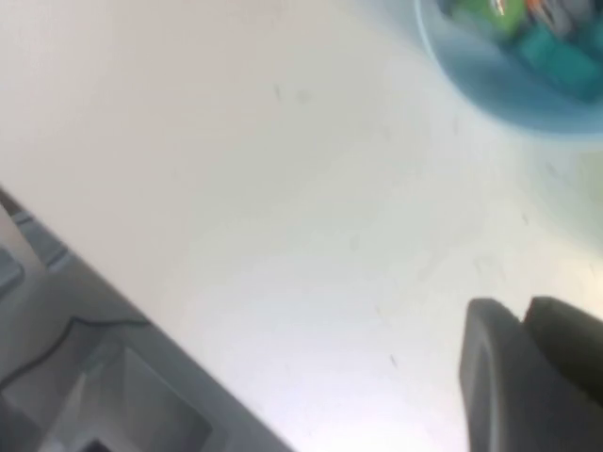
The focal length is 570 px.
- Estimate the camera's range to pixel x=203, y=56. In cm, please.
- 25.7 cm
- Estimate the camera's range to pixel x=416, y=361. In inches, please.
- 11.0 in
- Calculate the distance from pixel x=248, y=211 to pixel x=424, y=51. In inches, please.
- 4.2 in
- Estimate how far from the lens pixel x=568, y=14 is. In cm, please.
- 22.4 cm
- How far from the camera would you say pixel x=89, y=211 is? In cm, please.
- 27.6 cm
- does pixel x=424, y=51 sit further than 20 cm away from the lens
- yes
